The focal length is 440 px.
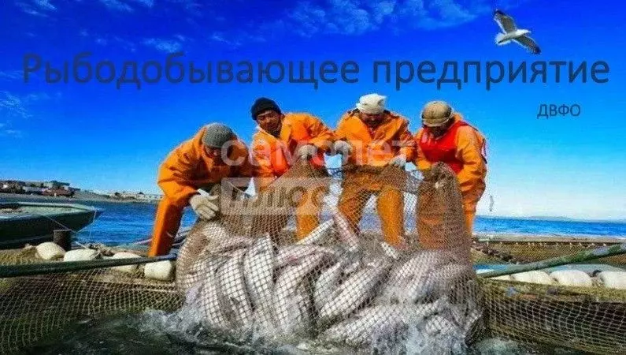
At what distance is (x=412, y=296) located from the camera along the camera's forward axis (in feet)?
12.4

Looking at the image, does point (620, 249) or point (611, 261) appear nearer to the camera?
point (620, 249)

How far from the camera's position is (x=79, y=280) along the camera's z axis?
5.21m

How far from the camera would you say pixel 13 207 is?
1563 centimetres

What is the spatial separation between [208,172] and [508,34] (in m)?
7.40

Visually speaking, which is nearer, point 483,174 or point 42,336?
point 42,336

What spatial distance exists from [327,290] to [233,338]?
93cm

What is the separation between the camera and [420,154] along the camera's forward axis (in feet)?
20.7

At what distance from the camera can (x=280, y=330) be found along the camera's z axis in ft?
12.0

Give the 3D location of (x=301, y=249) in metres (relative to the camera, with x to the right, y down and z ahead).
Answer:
(-0.10, 0.66, 3.99)

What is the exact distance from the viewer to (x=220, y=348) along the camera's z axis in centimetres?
377

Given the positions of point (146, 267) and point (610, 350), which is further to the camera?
point (146, 267)

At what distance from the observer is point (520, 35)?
9500 mm

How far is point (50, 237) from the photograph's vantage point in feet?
41.7

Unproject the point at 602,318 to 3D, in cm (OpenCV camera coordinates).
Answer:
(296, 143, 446)

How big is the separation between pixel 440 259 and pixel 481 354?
869mm

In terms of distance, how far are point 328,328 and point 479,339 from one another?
1445 millimetres

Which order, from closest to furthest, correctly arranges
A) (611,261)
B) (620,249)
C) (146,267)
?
(620,249), (146,267), (611,261)

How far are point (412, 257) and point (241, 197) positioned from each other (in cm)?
207

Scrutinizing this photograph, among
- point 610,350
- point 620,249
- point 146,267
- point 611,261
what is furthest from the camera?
point 611,261

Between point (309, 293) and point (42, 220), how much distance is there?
11352mm

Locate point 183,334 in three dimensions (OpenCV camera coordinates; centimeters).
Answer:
(-120, 144, 403)

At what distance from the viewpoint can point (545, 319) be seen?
14.8 ft
